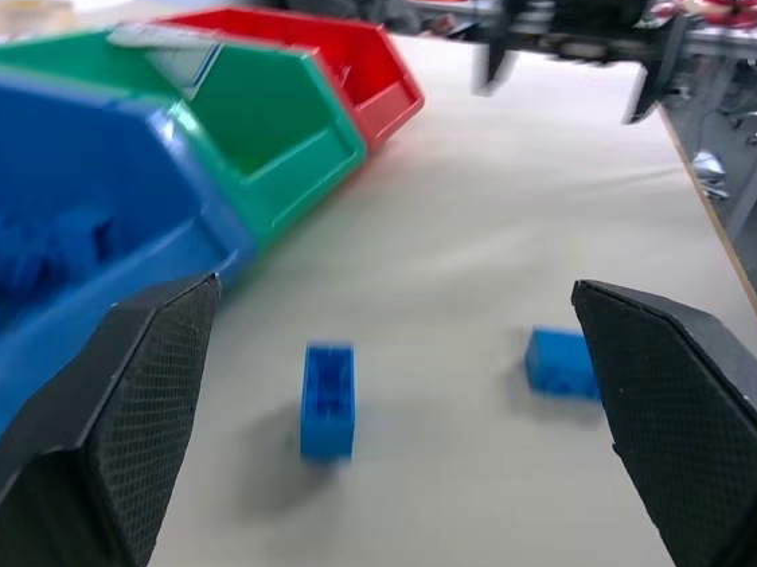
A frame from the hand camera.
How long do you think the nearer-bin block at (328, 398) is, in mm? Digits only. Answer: 37
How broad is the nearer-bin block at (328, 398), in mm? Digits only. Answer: 17
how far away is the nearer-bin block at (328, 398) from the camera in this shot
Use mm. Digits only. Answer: 165
